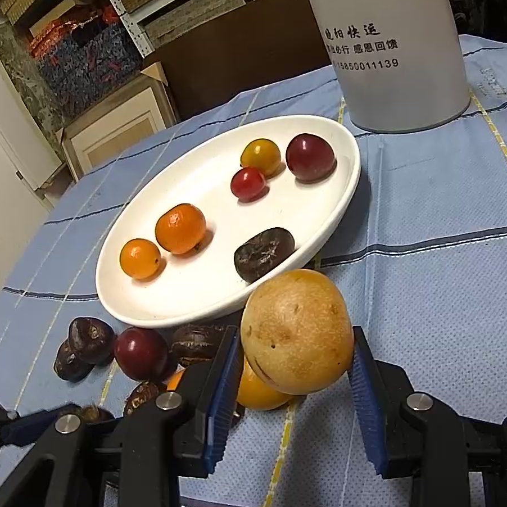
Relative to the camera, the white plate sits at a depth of 256 millimetres.
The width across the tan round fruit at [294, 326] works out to 35 millimetres.
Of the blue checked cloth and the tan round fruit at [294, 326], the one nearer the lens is the tan round fruit.
